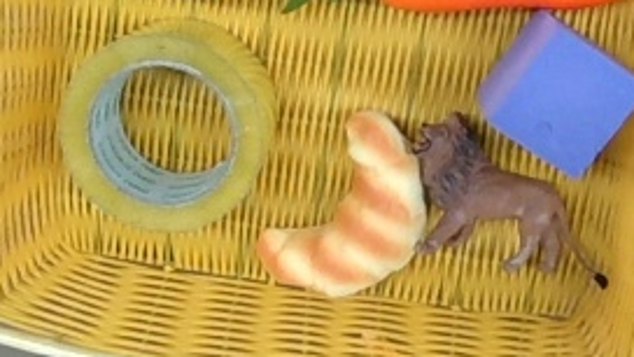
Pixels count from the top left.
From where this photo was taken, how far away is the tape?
That's 49.9 cm.

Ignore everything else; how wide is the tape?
Around 11.5 cm, I'd say.

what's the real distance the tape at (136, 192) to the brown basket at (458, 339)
Close to 20.5 cm.

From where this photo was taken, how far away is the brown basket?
Maybe 53.3 cm.

